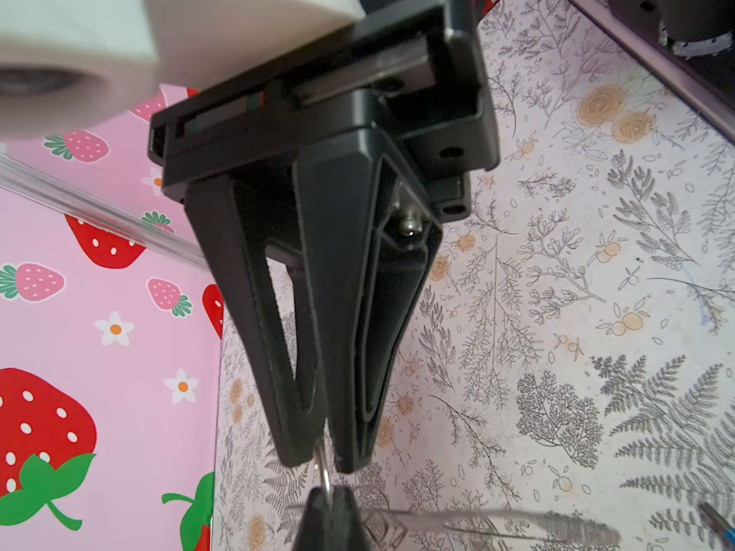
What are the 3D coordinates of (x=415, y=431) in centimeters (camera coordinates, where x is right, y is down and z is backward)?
(4.6, 14.7, -39.6)

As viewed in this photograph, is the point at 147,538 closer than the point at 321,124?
No

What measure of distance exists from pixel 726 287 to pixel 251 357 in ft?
1.045

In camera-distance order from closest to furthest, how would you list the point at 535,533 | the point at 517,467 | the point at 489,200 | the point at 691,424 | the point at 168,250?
the point at 691,424, the point at 535,533, the point at 517,467, the point at 489,200, the point at 168,250

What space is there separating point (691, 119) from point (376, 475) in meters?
0.399

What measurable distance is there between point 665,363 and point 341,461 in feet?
0.914

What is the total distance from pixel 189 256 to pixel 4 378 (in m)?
0.382

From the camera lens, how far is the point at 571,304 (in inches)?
13.39

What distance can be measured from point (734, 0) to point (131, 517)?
0.811 meters

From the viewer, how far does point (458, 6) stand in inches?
3.37

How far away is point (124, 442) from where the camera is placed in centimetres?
57.0

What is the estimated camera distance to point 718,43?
32.2 centimetres

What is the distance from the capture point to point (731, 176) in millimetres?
300

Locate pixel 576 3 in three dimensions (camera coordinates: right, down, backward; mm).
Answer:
(218, -268, -441)

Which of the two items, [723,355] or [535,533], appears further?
[535,533]

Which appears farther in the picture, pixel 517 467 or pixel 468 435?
pixel 468 435

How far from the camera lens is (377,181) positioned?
0.090m

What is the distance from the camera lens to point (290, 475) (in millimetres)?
495

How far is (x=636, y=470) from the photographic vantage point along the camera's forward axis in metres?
0.276

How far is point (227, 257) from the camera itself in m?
0.107

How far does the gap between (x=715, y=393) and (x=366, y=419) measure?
26.9cm

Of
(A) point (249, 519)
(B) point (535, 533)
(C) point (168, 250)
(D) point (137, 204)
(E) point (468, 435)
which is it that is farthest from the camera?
(C) point (168, 250)

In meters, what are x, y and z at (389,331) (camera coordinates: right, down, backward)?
(0.006, 0.017, -0.125)
